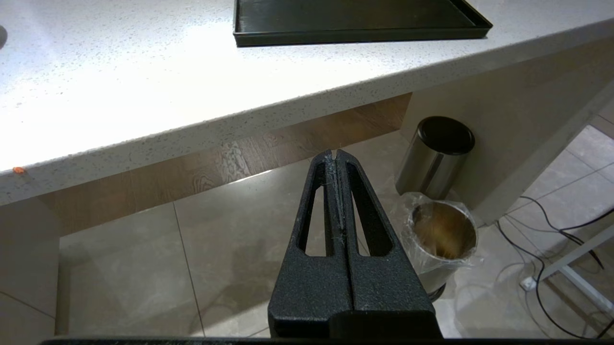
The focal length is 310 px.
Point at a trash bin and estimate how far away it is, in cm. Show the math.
Pixel: (442, 144)
Opposite edges: (408, 149), (458, 170)
Size in pixels = sqrt((458 - 408)**2 + (170 - 149)**2) = 54 px
Physical size ~ 19.4 cm
Distance = focal length * physical size / size in pixels = 310 * 19.4 / 54 = 111.4 cm
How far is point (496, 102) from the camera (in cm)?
103.7
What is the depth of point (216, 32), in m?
0.406
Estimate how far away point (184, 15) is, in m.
0.432
